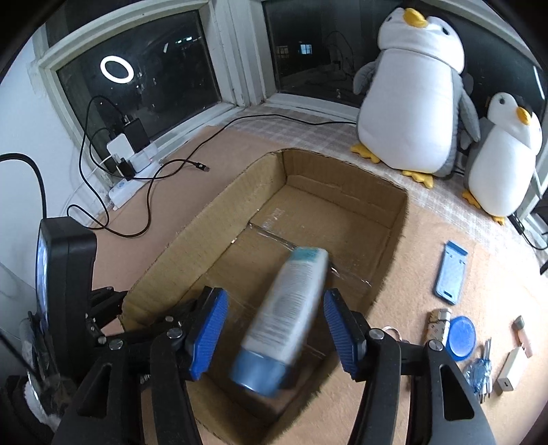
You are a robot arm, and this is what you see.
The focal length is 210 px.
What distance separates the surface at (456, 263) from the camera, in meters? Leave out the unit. 0.184
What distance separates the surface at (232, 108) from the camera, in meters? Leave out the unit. 0.491
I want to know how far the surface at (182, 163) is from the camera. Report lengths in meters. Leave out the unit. 0.367
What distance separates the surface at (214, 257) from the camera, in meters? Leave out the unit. 0.227
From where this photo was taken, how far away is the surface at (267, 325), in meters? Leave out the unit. 0.155
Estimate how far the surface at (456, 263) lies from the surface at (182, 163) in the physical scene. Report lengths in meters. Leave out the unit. 0.473
